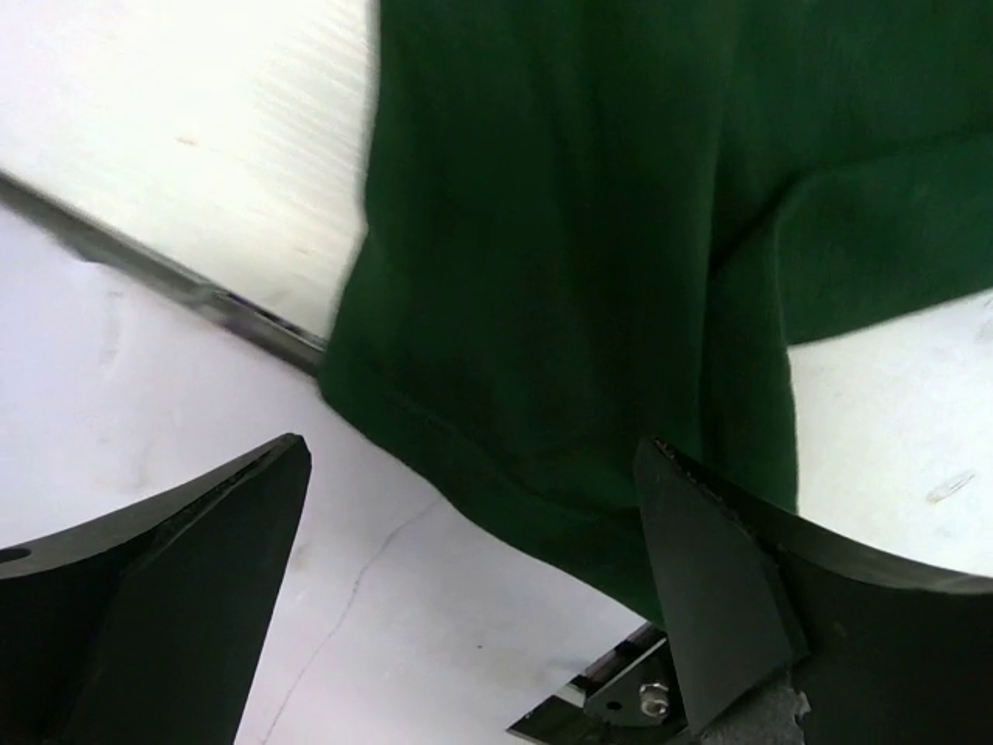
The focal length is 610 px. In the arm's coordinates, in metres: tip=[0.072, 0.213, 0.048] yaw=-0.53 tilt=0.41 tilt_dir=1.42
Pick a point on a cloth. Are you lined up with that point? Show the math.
Cloth: pixel (629, 197)
Going straight down, the gripper lands at: (492, 388)
Gap right in the picture ≈ 0.034 m
Gap up in the picture ≈ 0.056 m
Picture right, in the arm's axes = (cos(yaw), sin(yaw)) = (cos(-0.53), sin(-0.53)) = (0.863, -0.506)
Picture up, in the arm's axes = (-sin(yaw), cos(yaw)) = (0.506, 0.863)
Move = gap right * picture right + gap up * picture up = 0.034 * (0.863, -0.506) + 0.056 * (0.506, 0.863) = (0.058, 0.031) m
Target = tip + move = (0.072, 0.213) + (0.058, 0.031) = (0.130, 0.244) m
Distance to move = sqrt(0.058^2 + 0.031^2) = 0.066 m
Lined up (within 0.02 m)? 0.066 >= 0.02, so no
